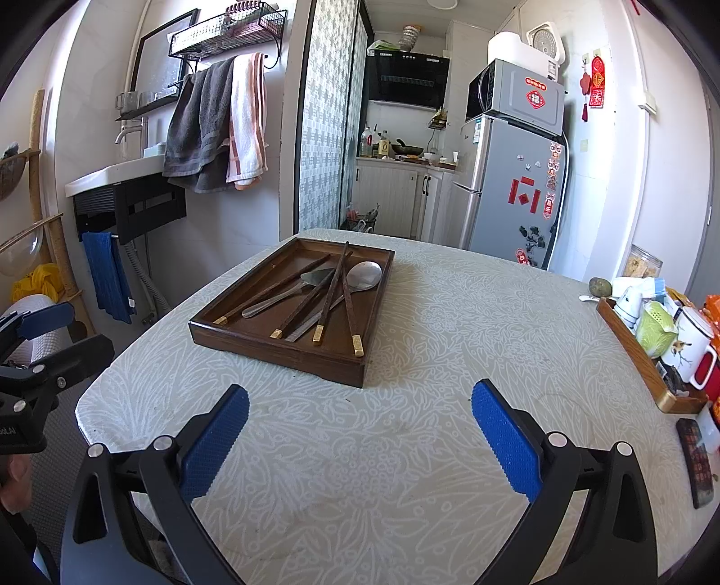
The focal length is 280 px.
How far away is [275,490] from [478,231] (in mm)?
1091

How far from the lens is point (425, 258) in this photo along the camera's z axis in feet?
1.738

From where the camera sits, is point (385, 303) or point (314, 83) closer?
point (385, 303)

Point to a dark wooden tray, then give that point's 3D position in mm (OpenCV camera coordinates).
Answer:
[288,349], at (-60, 39, 228)

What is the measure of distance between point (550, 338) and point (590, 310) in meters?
0.212

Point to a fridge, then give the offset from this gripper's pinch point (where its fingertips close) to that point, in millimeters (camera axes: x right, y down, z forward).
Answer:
(513, 189), offset (601, -481, 760)

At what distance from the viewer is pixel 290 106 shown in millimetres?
714

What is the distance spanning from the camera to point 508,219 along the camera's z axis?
0.952 m

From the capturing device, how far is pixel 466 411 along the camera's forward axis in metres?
0.213

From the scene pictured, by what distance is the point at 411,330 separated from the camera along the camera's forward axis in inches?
12.38

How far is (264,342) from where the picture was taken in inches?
9.11

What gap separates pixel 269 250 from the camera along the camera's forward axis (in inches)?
19.79

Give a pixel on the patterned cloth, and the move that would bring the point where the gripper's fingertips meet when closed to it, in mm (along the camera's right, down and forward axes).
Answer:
(428, 360), offset (69, 21, 141)

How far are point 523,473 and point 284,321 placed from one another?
0.840ft

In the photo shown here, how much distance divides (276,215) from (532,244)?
3.314 ft

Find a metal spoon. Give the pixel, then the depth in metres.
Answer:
(365, 275), 0.377 metres

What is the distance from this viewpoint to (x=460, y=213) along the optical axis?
1072 mm

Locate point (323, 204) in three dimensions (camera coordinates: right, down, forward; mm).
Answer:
(-206, -571, 1507)

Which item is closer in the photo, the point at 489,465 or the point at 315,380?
the point at 489,465

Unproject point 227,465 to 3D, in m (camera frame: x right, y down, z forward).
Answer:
(-0.092, 0.112, 0.152)
